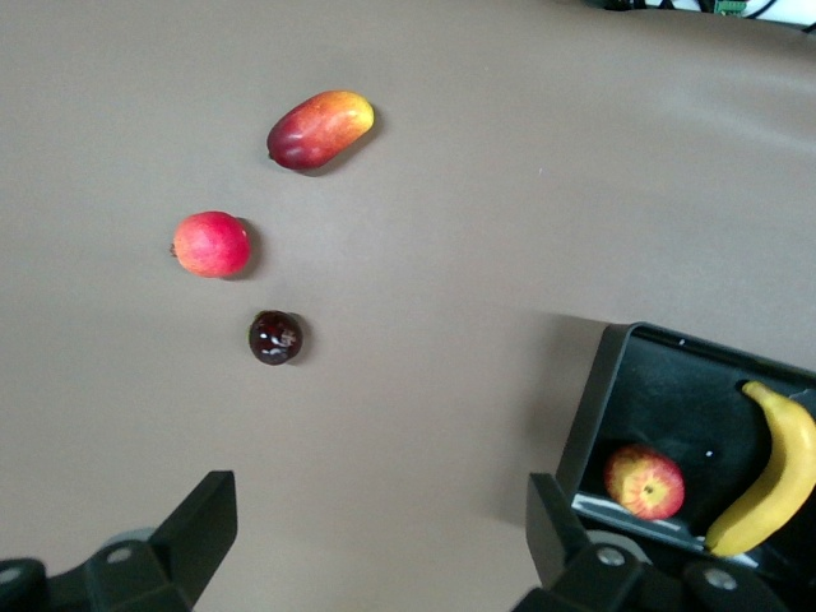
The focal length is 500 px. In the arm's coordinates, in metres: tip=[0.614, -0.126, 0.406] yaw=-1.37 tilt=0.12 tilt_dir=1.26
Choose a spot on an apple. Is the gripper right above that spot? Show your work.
Apple: at (641, 478)
Going straight down, the gripper lands at: (442, 354)
Offset right in the image ≈ 0.202 m
Offset up in the image ≈ -0.121 m
Image right, in the arm's axes = (cos(yaw), sin(yaw)) = (cos(-1.37), sin(-1.37)) = (0.199, -0.980)
Image up, in the arm's axes = (-sin(yaw), cos(yaw)) = (0.980, 0.199)
Move = offset right × image right + offset up × image up = 0.202 × (0.199, -0.980) + (-0.121) × (0.980, 0.199) = (-0.078, -0.222) m
Target = tip + move = (0.614, -0.126) + (-0.078, -0.222) = (0.536, -0.348) m
Length of the move = √((-0.078)² + (-0.222)²) = 0.235 m
Lined up (within 0.02 m)? 0.235 ≥ 0.02, so no
